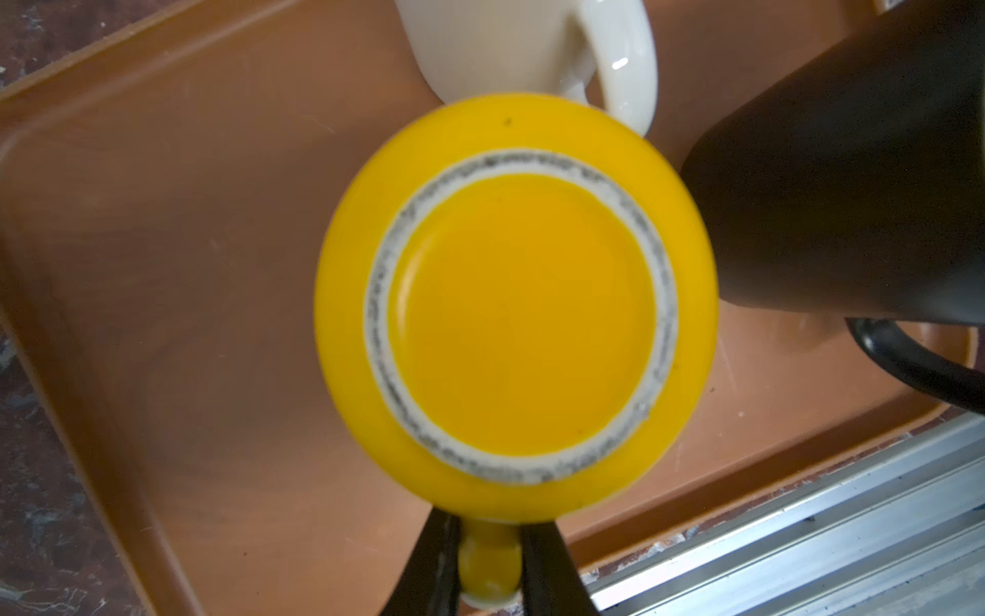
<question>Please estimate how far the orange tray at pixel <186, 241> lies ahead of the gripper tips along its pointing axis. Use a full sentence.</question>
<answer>The forward offset of the orange tray at pixel <186, 241> from the gripper's fingertips along the approach axis is 3.6 inches.</answer>
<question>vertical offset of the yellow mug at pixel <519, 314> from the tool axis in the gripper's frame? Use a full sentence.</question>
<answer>In the gripper's frame, the yellow mug at pixel <519, 314> sits relative to its pointing line, up or down, at 2.3 inches up.</answer>
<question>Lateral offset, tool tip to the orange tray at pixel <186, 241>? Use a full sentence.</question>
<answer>Laterally, the orange tray at pixel <186, 241> lies away from the gripper tips by 5.3 inches to the left.</answer>
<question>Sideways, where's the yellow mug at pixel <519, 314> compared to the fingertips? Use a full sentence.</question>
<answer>Seen from the wrist camera, the yellow mug at pixel <519, 314> is offset from the fingertips by 0.2 inches to the right.</answer>
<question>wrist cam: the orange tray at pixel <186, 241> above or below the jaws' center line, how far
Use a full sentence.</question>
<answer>In the eye-in-hand camera, the up/down gap between the gripper's aim and the orange tray at pixel <186, 241> is 1.7 inches up.</answer>
